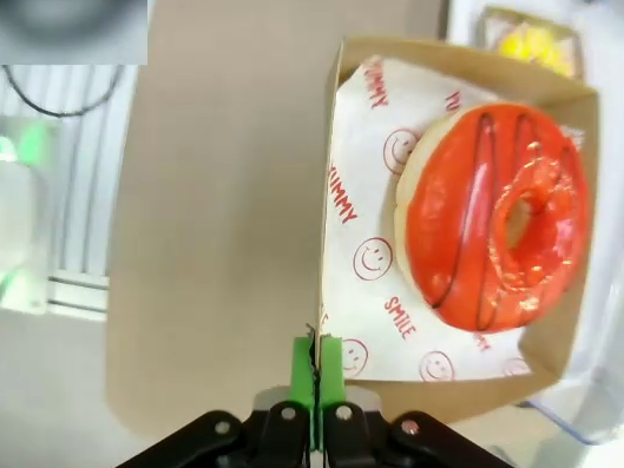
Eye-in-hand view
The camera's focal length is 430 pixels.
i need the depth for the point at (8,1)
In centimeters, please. About 38.3 cm
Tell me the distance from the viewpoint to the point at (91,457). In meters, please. About 1.146 m
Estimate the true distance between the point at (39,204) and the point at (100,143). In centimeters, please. About 10.4 cm
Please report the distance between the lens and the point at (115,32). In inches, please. About 16.9 in
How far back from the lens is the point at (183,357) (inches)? About 14.4 in
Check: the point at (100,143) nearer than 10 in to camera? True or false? False
